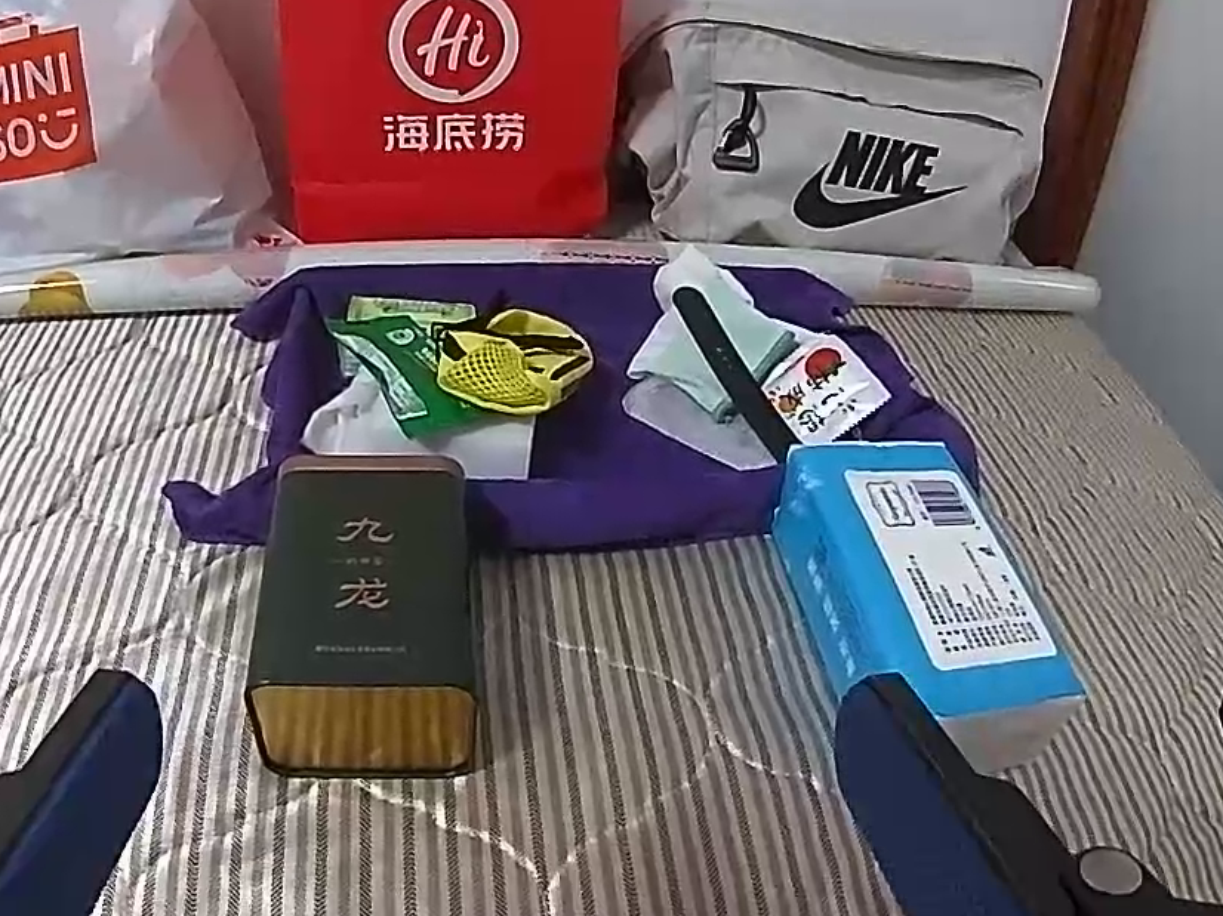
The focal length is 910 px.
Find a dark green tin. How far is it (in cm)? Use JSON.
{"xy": [367, 613], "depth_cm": 31.4}
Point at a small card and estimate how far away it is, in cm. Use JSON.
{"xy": [825, 392], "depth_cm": 48.1}
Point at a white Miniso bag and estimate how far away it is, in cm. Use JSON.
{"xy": [42, 58], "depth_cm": 46.8}
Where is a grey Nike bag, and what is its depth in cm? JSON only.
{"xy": [841, 147], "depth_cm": 59.6}
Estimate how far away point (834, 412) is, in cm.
47.5
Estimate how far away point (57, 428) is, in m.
0.481
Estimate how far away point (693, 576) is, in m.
0.421
